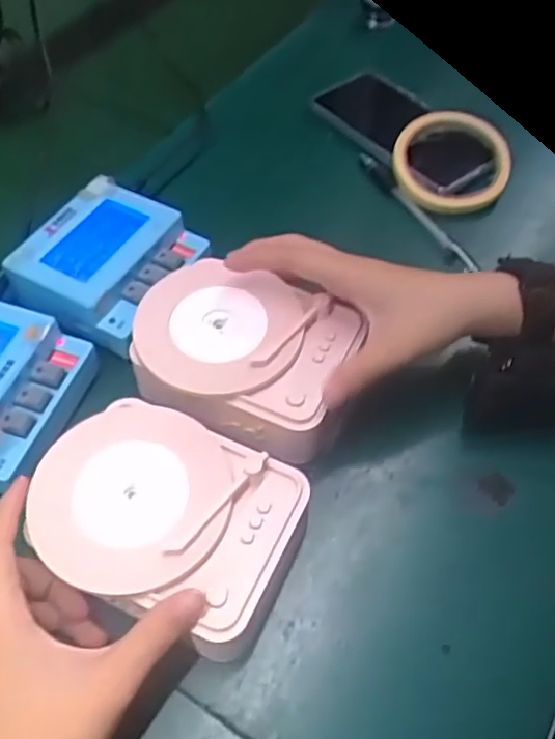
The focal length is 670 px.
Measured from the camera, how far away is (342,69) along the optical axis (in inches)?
28.42

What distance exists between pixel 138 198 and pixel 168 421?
0.181m

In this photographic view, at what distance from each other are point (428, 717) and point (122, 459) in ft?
0.659

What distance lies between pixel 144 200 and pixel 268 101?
276 mm

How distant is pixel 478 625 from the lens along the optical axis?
355 mm

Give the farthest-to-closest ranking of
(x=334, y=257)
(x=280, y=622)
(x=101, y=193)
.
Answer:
(x=101, y=193)
(x=334, y=257)
(x=280, y=622)

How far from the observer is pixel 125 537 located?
330 millimetres

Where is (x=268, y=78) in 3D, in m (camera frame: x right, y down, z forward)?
(-0.009, -0.285, 0.654)

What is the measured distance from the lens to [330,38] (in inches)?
27.33

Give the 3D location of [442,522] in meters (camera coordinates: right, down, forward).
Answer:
(0.096, 0.089, 0.391)

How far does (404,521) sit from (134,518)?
15.6 cm

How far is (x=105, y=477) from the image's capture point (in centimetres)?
34.9

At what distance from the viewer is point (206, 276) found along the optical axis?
42.7 cm

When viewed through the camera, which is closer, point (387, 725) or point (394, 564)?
point (387, 725)

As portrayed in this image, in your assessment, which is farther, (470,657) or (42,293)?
(42,293)

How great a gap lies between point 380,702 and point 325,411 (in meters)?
0.149

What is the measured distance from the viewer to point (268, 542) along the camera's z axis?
33.5 centimetres

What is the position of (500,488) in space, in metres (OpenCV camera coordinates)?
(0.132, 0.071, 0.397)

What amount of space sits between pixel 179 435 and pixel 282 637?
119 millimetres

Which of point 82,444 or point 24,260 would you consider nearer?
point 82,444

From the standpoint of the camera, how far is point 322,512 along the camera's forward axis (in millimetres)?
393

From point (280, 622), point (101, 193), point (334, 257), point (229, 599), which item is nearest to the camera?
point (229, 599)

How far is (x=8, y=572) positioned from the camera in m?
0.306
